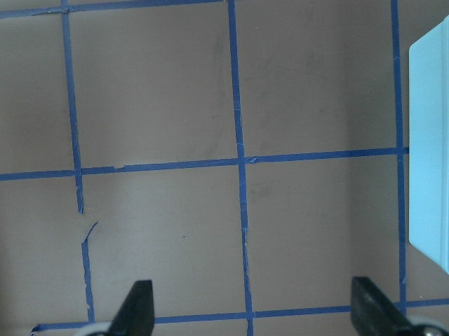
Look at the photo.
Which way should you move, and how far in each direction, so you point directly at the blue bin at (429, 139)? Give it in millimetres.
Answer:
255 right, 71 up
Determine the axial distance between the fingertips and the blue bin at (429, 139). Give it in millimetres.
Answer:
273
